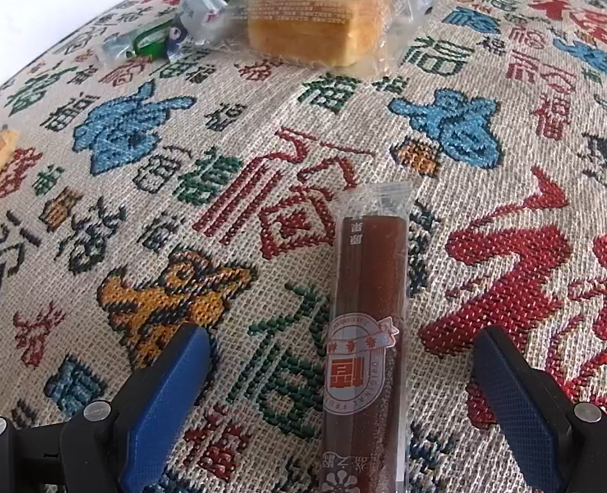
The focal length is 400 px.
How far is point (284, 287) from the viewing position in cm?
13.1

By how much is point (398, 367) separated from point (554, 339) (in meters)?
0.060

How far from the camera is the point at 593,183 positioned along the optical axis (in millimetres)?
149

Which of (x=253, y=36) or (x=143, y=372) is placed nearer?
(x=143, y=372)

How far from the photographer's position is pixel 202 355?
11.0 centimetres

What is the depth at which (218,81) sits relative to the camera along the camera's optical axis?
21.4 centimetres

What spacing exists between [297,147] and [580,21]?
12.83 inches

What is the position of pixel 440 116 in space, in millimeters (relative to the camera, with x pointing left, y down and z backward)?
(-67, -65, -180)

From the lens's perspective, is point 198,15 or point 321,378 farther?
point 198,15

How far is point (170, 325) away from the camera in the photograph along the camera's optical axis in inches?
5.03

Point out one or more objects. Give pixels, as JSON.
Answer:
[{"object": "clear bag", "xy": [319, 15]}, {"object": "clear wrapper", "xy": [368, 365]}]

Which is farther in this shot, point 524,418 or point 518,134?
point 518,134

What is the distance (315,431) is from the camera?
4.10 inches

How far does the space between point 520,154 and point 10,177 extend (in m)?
0.278

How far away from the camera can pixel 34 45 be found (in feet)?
0.911

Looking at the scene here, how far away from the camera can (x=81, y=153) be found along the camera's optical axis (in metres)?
0.187

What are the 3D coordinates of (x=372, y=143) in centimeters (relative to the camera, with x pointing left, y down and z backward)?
(-3.0, -4.6, -16.9)

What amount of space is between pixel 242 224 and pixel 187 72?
0.448 feet
